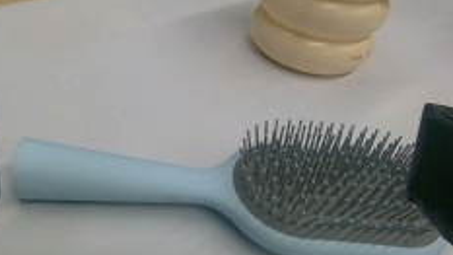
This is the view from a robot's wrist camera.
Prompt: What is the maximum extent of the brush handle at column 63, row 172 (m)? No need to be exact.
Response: 0.10m

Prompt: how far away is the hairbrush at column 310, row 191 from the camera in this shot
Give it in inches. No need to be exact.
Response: 8in

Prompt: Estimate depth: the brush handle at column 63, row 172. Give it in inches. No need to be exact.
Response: 8in

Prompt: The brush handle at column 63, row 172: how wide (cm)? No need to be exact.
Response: 2cm

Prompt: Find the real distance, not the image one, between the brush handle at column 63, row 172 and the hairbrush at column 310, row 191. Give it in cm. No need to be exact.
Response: 12cm

